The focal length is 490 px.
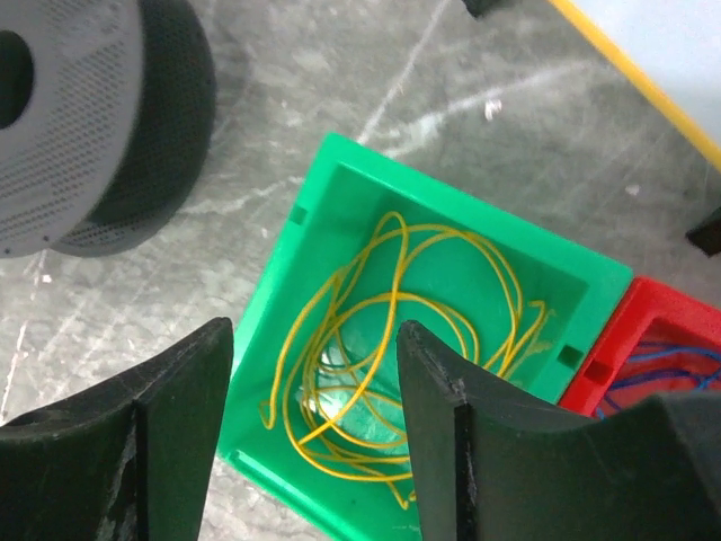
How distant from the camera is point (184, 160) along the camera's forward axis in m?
0.297

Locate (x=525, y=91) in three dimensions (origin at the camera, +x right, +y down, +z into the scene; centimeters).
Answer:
(8.1, -8.8, 24.5)

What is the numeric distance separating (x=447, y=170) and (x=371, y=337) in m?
0.097

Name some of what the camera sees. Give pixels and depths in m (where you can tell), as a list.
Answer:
- green bin (348, 182): 0.200 m
- cables (389, 327)

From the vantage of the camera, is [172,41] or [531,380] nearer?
[531,380]

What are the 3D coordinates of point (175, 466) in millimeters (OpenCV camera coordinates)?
(-36, 38, 92)

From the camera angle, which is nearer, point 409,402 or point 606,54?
point 409,402

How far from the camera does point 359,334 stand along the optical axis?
0.879ft

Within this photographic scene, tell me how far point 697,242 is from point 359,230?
0.475 feet

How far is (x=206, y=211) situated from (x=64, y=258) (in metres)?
0.122

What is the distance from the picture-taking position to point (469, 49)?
9.92 inches

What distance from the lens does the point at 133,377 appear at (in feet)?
0.307

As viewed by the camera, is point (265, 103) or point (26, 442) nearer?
point (26, 442)

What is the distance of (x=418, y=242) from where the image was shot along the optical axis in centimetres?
25.7

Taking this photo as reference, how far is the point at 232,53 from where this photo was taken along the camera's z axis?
0.952ft

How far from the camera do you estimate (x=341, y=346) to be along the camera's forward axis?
0.883ft

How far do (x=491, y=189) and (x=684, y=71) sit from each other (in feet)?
0.294

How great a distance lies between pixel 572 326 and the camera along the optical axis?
6.63 inches
